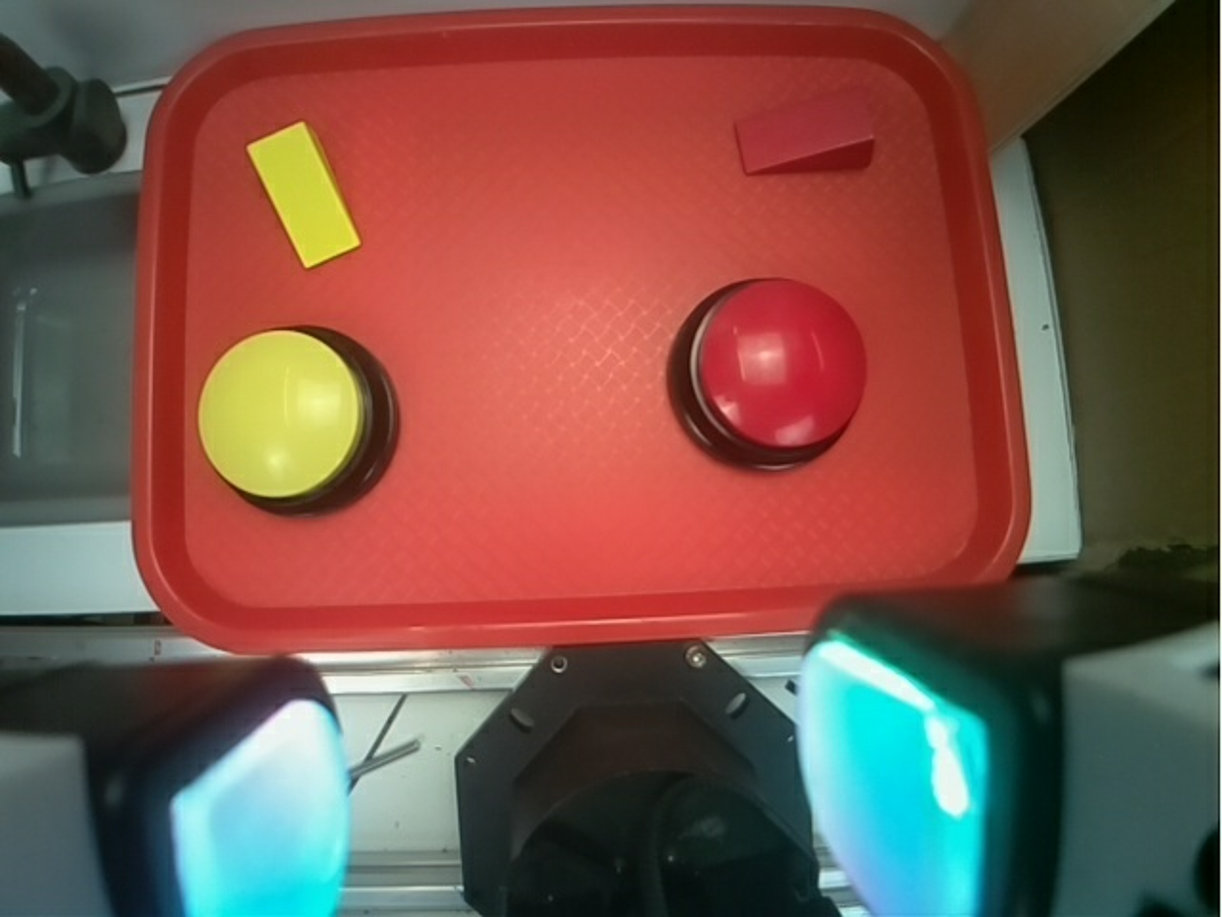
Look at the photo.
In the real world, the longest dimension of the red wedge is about 64 millimeters.
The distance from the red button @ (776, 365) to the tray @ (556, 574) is 136 millimeters.
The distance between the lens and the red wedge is 303 millimeters.
